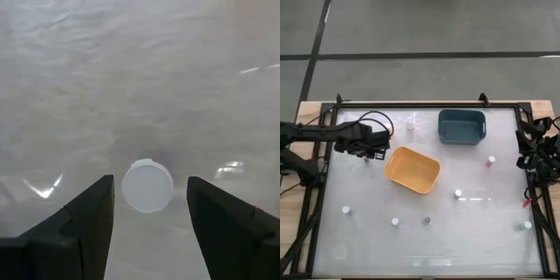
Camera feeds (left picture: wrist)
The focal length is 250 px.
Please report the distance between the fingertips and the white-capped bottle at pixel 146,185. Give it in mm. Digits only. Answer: 28
